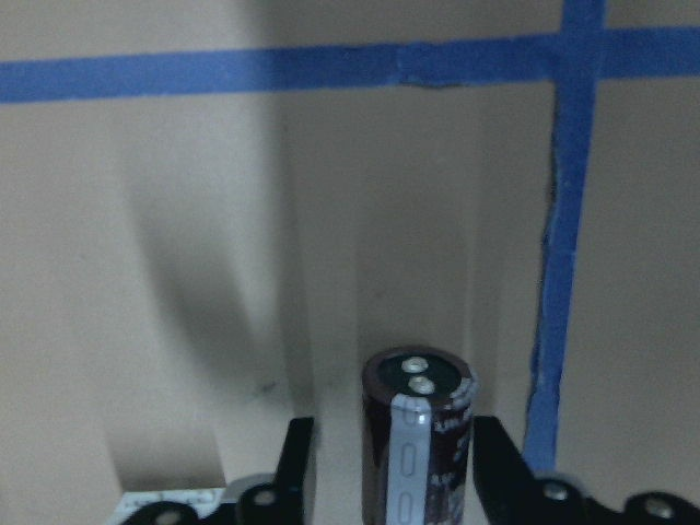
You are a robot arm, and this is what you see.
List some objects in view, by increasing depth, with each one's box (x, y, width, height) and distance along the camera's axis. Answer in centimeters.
1. blue tape: [523, 0, 82, 470], 11.9 cm
2. blue tape: [602, 27, 98, 52], 12.0 cm
3. blue tape: [0, 35, 557, 68], 12.1 cm

